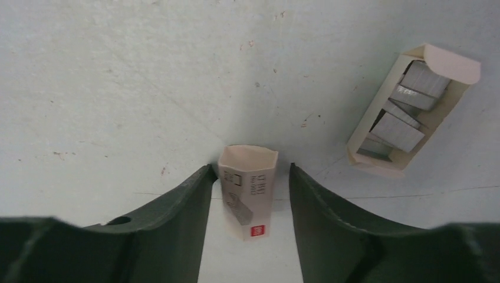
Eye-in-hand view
Work out how far the little box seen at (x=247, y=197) is from the camera's viewpoint. -> 13.3 cm.
What is the lateral distance, with direction, from the gripper tips to the staples? -> Right by 7.9 cm.
Tell me the sideways offset of the little box relative to the end effector. -> Left by 0.1 cm.
